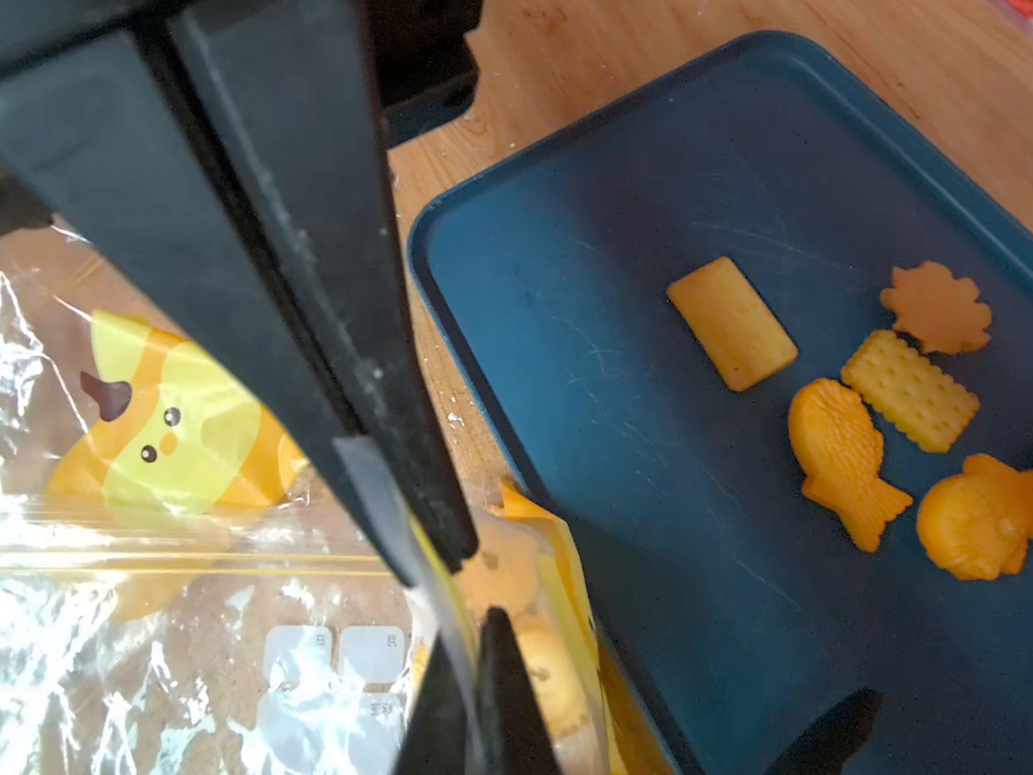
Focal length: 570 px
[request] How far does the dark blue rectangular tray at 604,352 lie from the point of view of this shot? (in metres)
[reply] 0.275 m
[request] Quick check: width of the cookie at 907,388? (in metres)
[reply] 0.032 m
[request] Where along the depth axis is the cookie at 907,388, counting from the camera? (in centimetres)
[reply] 24.8 cm
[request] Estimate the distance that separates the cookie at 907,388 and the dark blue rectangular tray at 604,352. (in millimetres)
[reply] 131 mm
